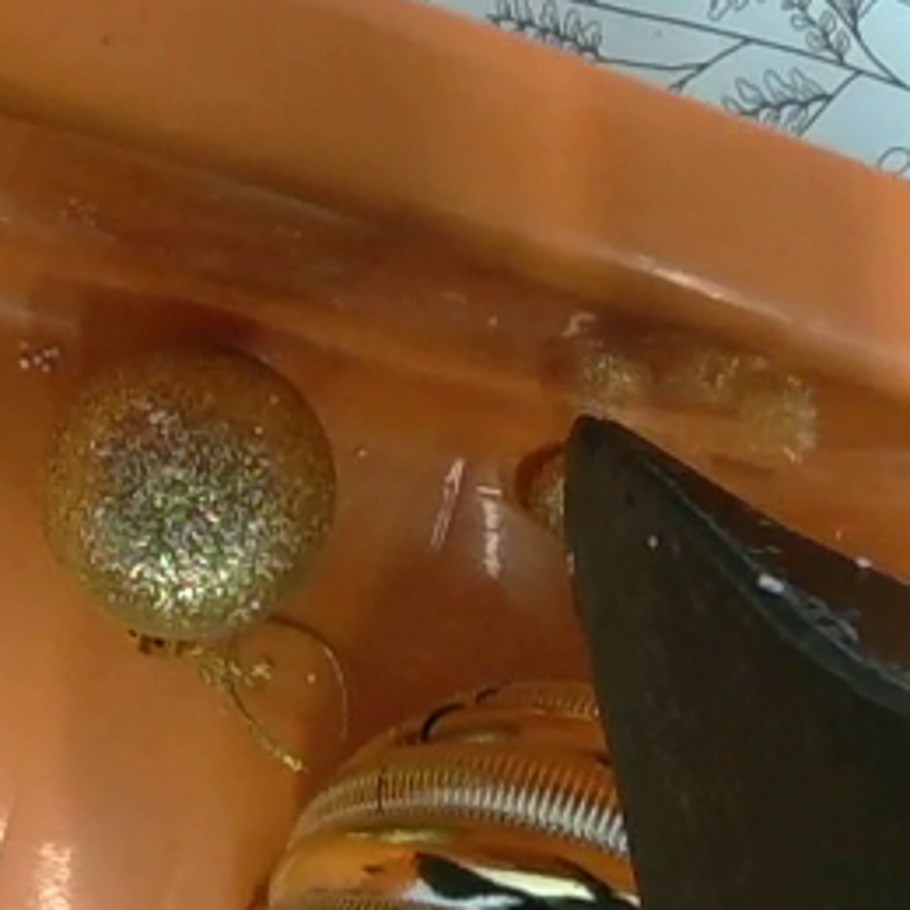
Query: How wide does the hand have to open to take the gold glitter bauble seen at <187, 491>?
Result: 0.035 m.
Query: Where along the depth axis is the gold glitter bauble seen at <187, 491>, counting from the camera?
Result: 0.163 m.
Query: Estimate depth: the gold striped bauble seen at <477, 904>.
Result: 0.154 m.
